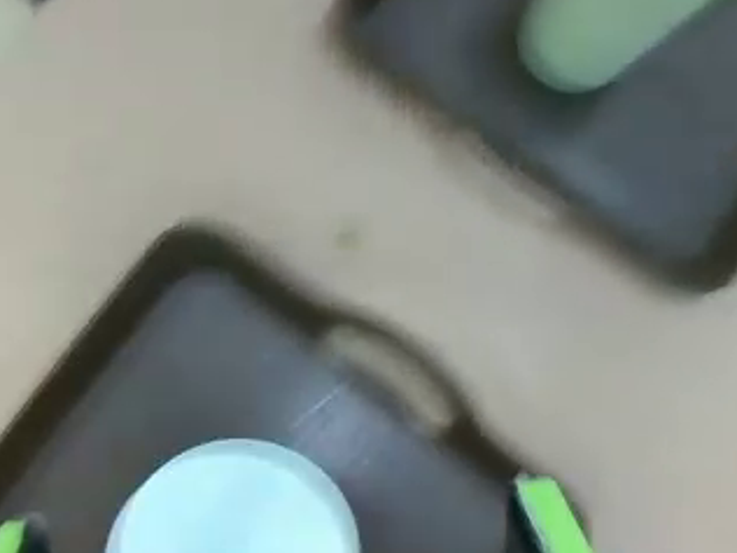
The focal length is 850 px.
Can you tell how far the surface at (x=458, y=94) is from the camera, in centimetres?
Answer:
48.7
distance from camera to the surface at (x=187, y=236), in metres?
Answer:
0.440
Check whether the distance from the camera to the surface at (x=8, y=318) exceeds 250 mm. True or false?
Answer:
true
